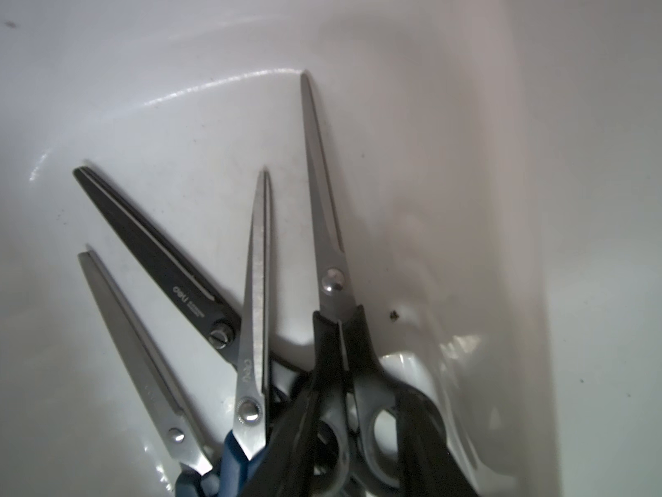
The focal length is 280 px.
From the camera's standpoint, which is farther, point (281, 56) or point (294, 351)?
point (294, 351)

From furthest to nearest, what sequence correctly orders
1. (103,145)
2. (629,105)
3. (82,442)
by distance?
(82,442), (103,145), (629,105)

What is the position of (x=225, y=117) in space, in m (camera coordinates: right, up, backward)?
(-0.036, 0.042, -0.098)

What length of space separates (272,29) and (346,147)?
4.1cm

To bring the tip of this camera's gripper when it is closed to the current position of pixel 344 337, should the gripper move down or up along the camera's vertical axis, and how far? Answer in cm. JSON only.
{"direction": "up", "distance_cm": 2.1}

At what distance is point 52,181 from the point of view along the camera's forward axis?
113mm

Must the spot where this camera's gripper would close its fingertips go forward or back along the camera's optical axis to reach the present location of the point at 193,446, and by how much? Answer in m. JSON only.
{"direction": "forward", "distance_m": 0.025}

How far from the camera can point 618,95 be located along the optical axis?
8.4 cm

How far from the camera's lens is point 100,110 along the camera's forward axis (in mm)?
104

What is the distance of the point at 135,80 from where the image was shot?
0.10m

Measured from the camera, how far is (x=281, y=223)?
0.10 meters

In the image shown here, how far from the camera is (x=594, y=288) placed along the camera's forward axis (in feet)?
0.32

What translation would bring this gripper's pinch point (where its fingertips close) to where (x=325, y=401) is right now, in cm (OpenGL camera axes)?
(-0.9, 0.2, 0.0)

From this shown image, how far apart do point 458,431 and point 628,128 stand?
12.3 cm

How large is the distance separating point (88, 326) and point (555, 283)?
0.19 meters

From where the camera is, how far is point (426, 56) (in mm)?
87

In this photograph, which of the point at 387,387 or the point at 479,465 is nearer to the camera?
the point at 387,387

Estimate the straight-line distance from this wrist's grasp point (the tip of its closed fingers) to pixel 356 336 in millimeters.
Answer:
22

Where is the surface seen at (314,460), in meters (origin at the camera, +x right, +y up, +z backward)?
(-0.005, -0.066, -0.094)

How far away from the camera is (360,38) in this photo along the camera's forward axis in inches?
3.45

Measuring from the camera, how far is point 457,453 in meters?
0.12

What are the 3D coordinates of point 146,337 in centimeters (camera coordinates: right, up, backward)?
(-7.6, -3.4, -12.1)

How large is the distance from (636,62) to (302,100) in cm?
10.8

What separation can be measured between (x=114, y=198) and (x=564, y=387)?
18.9 centimetres

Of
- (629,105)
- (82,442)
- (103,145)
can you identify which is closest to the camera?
(629,105)

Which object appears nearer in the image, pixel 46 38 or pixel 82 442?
pixel 46 38

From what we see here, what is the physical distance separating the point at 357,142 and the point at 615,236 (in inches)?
3.87
